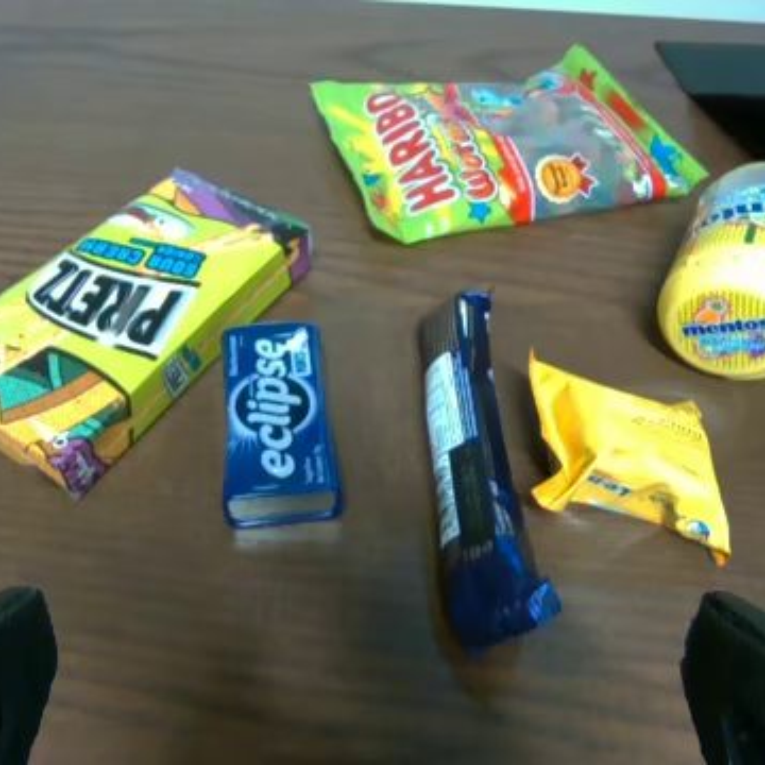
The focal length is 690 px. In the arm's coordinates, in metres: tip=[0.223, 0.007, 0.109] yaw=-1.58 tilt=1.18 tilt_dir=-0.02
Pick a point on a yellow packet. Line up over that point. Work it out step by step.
Yellow packet: pixel (625, 438)
Spot straight below the gripper: below the picture
Offset right in the picture ≈ 0.089 m
Offset up in the picture ≈ 0.097 m
Picture right, in the arm's axes = (cos(yaw), sin(yaw)) = (cos(-1.58), sin(-1.58)) = (-0.009, -1.000)
Picture up, in the arm's axes = (-sin(yaw), cos(yaw)) = (1.000, -0.009)
Move = offset right × picture right + offset up × picture up = 0.089 × (-0.009, -1.000) + 0.097 × (1.000, -0.009) = (0.096, -0.090) m
Target = tip + move = (0.223, 0.007) + (0.096, -0.090) = (0.319, -0.083) m
Distance to move = √(0.096² + (-0.090)²) = 0.132 m
Lined up to begin with (within 0.02 m)? 0.132 ≥ 0.02, so no
